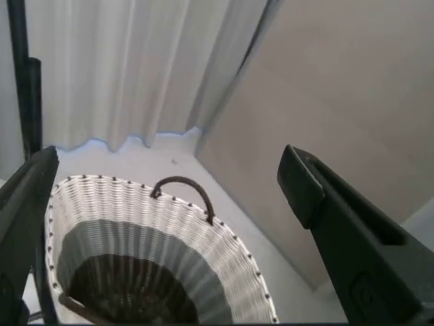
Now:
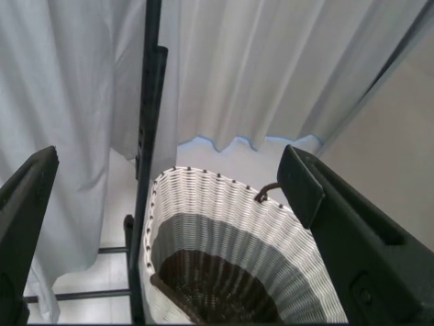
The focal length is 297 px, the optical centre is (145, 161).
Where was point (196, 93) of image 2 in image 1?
[84, 96]
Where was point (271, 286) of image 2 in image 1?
[177, 271]
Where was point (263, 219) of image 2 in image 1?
[161, 213]
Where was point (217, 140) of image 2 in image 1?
[111, 141]
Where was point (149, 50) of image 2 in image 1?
[19, 62]
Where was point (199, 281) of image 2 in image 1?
[112, 283]
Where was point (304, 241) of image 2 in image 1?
[197, 226]
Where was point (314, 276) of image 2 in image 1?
[210, 254]
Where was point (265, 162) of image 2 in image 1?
[159, 158]
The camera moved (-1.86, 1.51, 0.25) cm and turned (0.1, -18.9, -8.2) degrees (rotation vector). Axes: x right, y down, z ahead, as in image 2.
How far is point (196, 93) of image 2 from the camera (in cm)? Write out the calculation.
Match in image 1: (84, 96)
Lens distortion: small
Corrected for the turn = (84, 96) rotated by (-0.1, 18.9, 8.2) degrees = (192, 96)
Disparity in x = 192 - 196 = -4 px, too small to triangulate
Depth by eye ≈ 120.7 cm
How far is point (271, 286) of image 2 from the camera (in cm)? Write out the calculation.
Match in image 1: (177, 271)
Lens distortion: small
Corrected for the turn = (177, 271) rotated by (-0.1, 18.9, 8.2) degrees = (265, 292)
Disparity in x = 265 - 271 = -6 px, too small to triangulate
Depth by eye ≈ 76.6 cm
